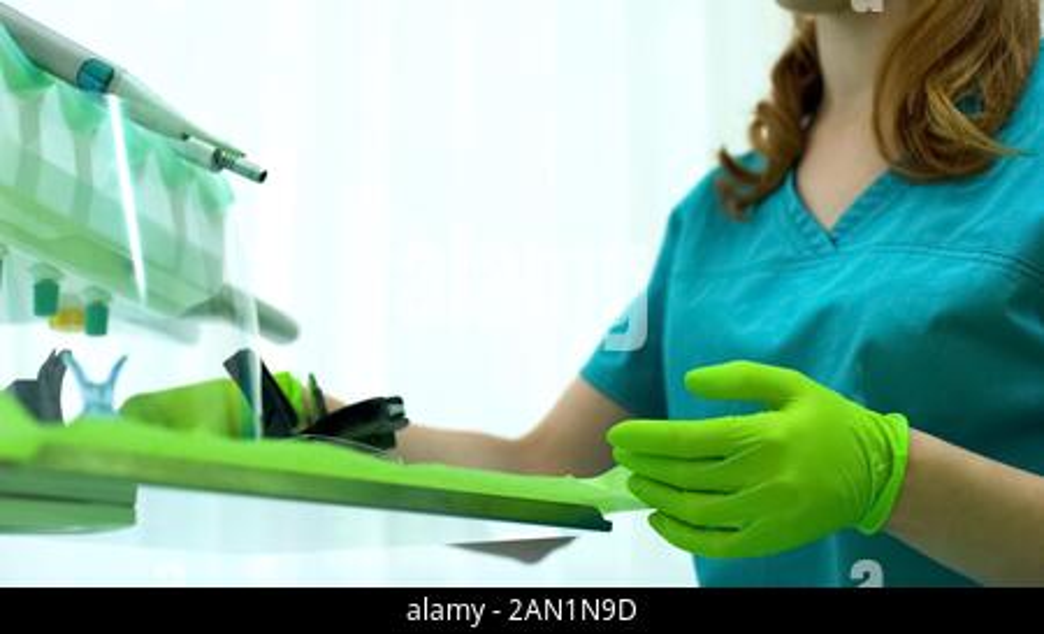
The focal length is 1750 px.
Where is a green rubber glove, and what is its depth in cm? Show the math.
Pixel: (766, 465)
Endpoints: (622, 465), (905, 460)
Apparent span = √((905 - 622)² + (465 - 460)²) = 283 px
Actual span ≈ 19.0 cm
Distance = focal length · actual span / apparent span = 1750 · 19.0 / 283 = 117.5 cm
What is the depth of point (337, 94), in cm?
141.6
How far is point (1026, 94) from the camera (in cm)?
146.0
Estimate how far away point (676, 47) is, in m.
1.567
